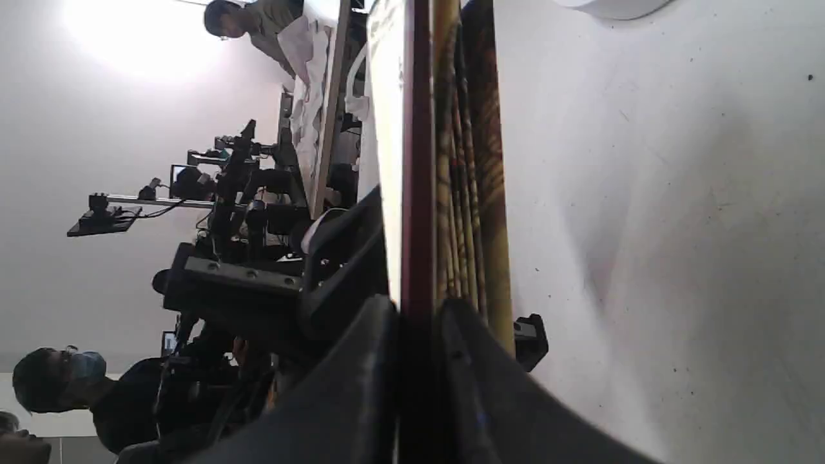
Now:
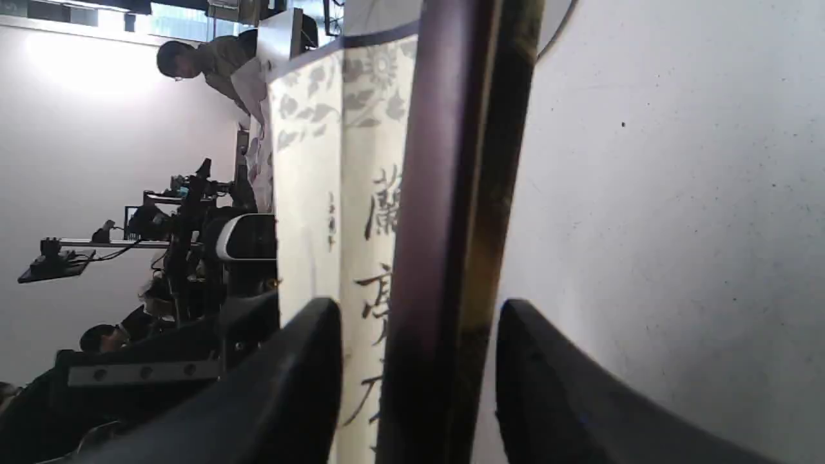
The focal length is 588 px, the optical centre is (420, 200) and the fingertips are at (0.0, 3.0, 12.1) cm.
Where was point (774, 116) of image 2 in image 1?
out of view
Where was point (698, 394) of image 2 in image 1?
out of view
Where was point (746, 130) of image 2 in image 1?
out of view
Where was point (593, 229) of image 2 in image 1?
[750, 208]
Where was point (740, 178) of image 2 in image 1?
out of view
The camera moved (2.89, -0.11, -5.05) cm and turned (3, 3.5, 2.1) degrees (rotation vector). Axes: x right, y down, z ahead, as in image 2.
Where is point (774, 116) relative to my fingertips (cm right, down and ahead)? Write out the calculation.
Same point in image 1: out of view, so can't triangulate
Depth by eye ≈ 19.4 cm
Right of the camera = (x − centre x) × depth ÷ focal length = (774 − 420) × 19.4 ÷ 588 = 11.7 cm
Down from the camera = (y − centre y) × depth ÷ focal length = (116 − 200) × 19.4 ÷ 588 = -2.8 cm
From the fingertips = (right, down, depth) − fingertips = (11.7, -2.8, 19.4) − (0.0, 3.0, 12.1) = (11.7, -5.8, 7.3) cm
Would the fingertips close on that exact spot? no
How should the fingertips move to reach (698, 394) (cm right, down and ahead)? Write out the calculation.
Same point in image 1: out of view, so can't triangulate
Depth by eye ≈ 21.7 cm
Right of the camera = (x − centre x) × depth ÷ focal length = (698 − 420) × 21.7 ÷ 588 = 10.3 cm
Down from the camera = (y − centre y) × depth ÷ focal length = (394 − 200) × 21.7 ÷ 588 = 7.2 cm
From the fingertips = (right, down, depth) − fingertips = (10.3, 7.2, 21.7) − (0.0, 3.0, 12.1) = (10.3, 4.2, 9.6) cm
Would the fingertips close on that exact spot? no
